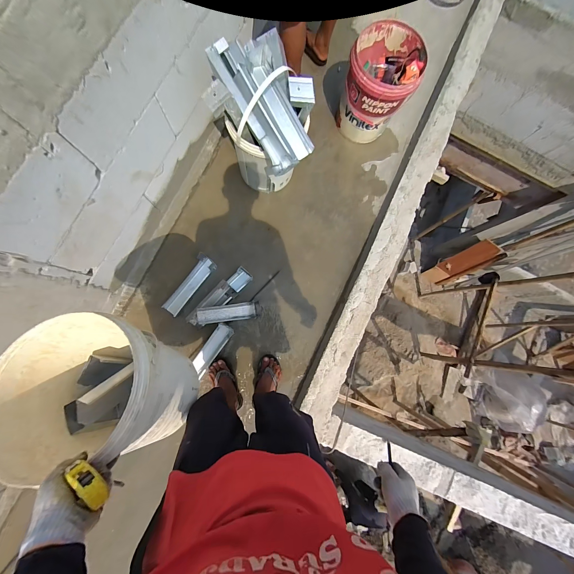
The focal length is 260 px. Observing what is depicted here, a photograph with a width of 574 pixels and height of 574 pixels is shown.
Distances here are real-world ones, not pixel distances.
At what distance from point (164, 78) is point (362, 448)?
5.540 ft

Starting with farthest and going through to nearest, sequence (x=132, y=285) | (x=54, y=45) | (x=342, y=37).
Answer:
1. (x=342, y=37)
2. (x=132, y=285)
3. (x=54, y=45)

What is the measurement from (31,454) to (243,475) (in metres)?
0.447

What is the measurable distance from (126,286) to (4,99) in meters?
0.744

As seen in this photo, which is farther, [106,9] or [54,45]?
[106,9]

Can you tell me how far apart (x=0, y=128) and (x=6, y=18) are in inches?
7.06

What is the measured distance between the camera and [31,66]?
0.498m

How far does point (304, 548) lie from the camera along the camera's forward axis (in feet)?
0.962

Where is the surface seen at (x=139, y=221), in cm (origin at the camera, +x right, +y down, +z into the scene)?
(-58.4, -26.2, 102.5)

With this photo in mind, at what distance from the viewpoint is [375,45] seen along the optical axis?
1.155 meters

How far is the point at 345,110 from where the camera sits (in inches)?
50.04

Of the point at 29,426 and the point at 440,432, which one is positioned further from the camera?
the point at 440,432

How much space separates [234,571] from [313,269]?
1.151m

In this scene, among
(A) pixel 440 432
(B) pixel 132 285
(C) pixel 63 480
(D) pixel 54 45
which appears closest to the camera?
(C) pixel 63 480

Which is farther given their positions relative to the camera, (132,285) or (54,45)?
(132,285)

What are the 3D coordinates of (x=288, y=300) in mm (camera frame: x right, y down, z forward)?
(10, 64, 1259)

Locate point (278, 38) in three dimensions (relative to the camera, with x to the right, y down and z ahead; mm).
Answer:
(-31, -880, 914)

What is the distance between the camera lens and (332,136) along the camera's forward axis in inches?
54.70

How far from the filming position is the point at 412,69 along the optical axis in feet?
3.393

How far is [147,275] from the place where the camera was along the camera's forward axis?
1194 millimetres

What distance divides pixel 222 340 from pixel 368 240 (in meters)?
0.861

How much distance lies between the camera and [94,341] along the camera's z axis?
0.661m

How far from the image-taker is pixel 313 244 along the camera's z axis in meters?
1.327
